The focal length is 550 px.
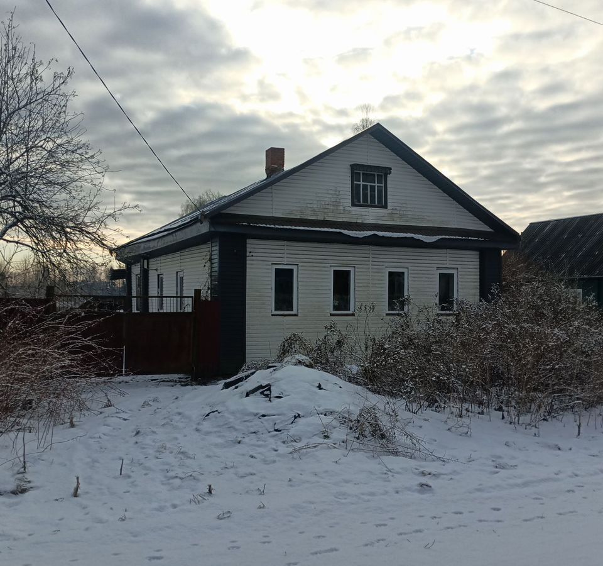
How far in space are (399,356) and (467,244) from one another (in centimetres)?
814

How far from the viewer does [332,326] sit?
1209 cm

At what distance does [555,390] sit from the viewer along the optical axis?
8289 millimetres

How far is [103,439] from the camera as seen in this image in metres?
6.73

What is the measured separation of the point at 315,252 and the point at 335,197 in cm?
163

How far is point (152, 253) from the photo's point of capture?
18.6 metres

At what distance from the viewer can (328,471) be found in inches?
216

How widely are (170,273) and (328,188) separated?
616cm

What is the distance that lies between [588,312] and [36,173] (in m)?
10.8

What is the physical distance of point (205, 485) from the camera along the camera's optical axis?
5199 mm

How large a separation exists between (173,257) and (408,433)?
1214cm

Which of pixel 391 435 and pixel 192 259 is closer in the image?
pixel 391 435

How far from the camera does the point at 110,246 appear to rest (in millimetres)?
10211

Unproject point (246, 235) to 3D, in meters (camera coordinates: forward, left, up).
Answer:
(13.09, 1.31, 1.13)

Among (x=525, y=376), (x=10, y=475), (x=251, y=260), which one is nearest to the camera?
(x=10, y=475)

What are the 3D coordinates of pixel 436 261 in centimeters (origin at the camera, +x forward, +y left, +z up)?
(1598, -392, 61)

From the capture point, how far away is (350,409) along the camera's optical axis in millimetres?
7039

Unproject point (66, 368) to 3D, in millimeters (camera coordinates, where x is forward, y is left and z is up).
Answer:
(7715, 3297, -1196)

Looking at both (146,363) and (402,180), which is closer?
(146,363)

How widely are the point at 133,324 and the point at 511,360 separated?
23.3 ft

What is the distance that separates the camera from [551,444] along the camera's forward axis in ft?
22.6

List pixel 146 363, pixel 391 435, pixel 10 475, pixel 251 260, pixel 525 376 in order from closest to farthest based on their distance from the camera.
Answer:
pixel 10 475
pixel 391 435
pixel 525 376
pixel 146 363
pixel 251 260

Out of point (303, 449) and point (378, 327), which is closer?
point (303, 449)
